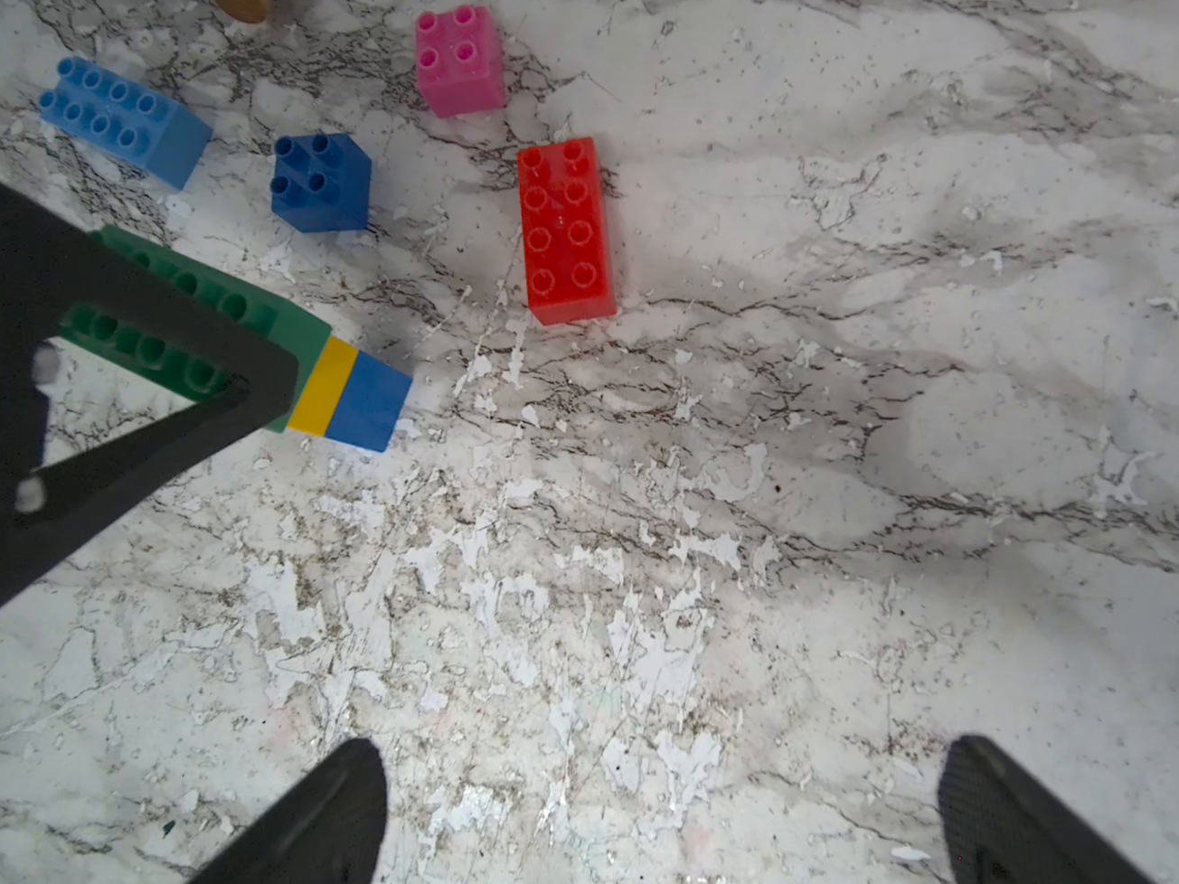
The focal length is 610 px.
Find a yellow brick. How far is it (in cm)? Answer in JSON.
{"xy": [314, 407], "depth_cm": 20.3}
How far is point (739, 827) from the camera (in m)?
0.217
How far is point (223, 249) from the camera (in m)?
0.277
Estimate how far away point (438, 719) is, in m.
0.234
